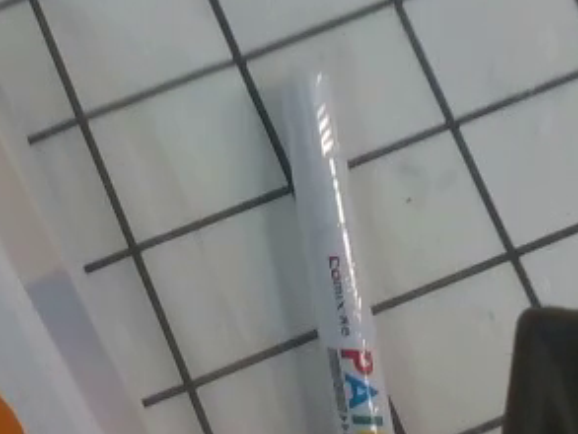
1. What depth would a depth sensor at the camera report for the point at (407, 156), in metres? Roughly is fine.
0.33 m
2. From the camera, how far is the point at (281, 6), in metres? Roughly is fine.
0.34 m
3. Estimate, in the real 3D scene, the distance from the white paint marker at (346, 356) to the point at (73, 186). [metres] Roughly is fine.
0.09 m
4. Depth to the white paint marker at (346, 356), please. [metres] Roughly is fine.
0.31 m
